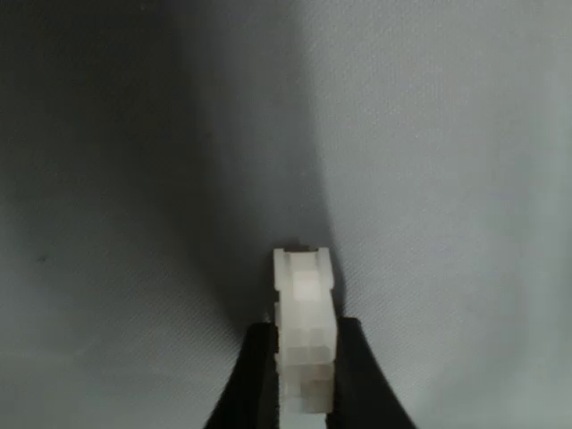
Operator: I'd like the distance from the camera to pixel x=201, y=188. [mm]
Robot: About 102 mm
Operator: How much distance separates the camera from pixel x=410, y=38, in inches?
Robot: About 3.5 in
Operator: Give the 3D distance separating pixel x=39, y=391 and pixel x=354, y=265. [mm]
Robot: About 80 mm
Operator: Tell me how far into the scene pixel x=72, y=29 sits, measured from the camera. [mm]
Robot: About 90 mm
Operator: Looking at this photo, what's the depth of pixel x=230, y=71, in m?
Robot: About 0.091 m
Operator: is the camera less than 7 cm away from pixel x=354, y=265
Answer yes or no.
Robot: No
